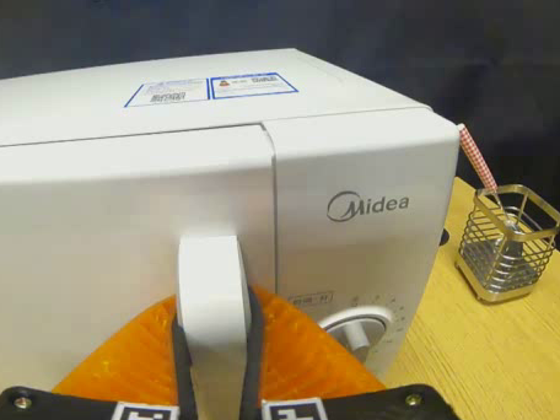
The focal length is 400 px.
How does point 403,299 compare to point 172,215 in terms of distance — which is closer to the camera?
point 172,215

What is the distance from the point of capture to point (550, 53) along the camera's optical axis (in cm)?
51.3

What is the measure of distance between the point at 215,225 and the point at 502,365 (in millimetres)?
302

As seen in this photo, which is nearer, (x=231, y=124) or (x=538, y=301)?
(x=231, y=124)

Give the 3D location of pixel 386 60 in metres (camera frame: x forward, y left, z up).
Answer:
(0.533, -0.161, 0.239)

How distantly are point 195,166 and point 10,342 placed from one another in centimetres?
12.9

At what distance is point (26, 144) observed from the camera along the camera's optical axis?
119 millimetres

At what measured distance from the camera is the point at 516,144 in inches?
23.30

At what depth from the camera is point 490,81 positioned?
0.551 metres

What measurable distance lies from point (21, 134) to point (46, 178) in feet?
0.136

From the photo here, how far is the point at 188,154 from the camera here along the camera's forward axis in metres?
0.114

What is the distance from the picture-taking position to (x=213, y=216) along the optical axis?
122mm

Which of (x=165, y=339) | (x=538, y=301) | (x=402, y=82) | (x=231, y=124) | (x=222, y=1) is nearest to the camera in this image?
(x=165, y=339)

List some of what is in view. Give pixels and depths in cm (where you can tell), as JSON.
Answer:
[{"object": "round knob", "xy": [359, 332], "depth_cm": 16.6}, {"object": "checked straw", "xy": [479, 160], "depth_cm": 34.4}, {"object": "wooden table", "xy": [528, 385]}, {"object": "white vertical door handle", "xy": [211, 305], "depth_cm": 11.1}, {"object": "white microwave", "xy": [62, 200], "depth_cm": 10.9}, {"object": "wire-mesh holder", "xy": [507, 243]}]

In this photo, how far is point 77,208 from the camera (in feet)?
0.365

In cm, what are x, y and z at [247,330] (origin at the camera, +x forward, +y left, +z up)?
(11.4, 0.8, -4.1)

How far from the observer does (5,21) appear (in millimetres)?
428

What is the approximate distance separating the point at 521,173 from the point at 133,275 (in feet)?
2.245
